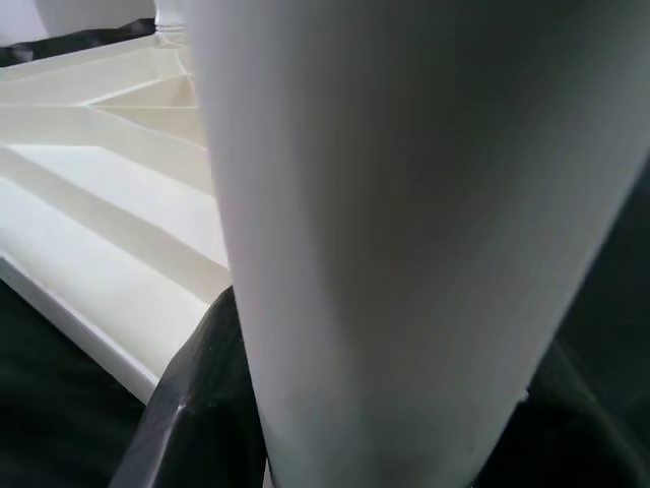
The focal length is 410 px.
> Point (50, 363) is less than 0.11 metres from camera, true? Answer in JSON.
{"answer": false}
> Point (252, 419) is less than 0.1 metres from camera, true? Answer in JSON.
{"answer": true}
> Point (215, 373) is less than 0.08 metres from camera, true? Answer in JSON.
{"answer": true}
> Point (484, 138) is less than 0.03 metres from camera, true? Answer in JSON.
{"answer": false}
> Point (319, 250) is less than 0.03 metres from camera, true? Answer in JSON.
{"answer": false}
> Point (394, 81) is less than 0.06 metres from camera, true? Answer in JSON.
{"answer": true}
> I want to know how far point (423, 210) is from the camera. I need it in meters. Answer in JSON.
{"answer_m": 0.048}
